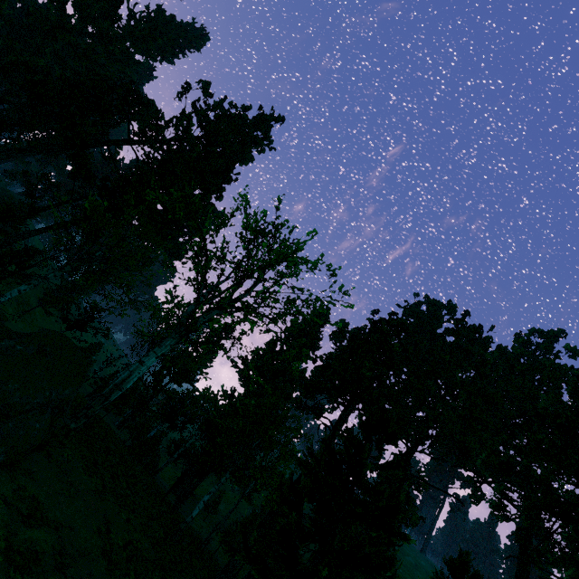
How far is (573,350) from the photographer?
48.1 meters

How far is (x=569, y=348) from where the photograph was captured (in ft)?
159

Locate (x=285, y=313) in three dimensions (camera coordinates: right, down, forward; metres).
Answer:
(-0.39, 2.27, 27.44)

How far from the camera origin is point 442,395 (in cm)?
4331

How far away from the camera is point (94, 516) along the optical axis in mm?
13312

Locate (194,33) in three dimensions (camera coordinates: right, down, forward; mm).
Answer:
(-23820, -63783, 72250)

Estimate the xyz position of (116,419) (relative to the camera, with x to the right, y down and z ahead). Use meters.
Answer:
(-34.37, 25.76, 57.44)

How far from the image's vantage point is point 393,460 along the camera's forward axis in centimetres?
1633

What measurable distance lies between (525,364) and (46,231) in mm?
67298

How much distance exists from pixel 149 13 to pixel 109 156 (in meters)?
57.0

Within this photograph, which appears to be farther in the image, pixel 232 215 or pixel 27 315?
pixel 27 315

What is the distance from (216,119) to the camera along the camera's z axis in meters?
38.9

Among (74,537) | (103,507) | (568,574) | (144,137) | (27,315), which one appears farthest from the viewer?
(27,315)

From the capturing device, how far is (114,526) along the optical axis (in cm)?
1361

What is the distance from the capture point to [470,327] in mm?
50750

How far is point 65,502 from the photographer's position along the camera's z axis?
41.7 ft

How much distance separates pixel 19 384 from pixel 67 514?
5.94 meters

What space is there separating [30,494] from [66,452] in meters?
3.67

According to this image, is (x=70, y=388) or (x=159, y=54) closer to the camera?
(x=70, y=388)

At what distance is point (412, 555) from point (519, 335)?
6171 cm

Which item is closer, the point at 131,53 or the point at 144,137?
the point at 144,137

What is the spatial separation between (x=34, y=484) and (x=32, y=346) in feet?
20.4

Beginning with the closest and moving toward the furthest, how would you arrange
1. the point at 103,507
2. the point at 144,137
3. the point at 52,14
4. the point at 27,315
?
the point at 103,507
the point at 144,137
the point at 27,315
the point at 52,14
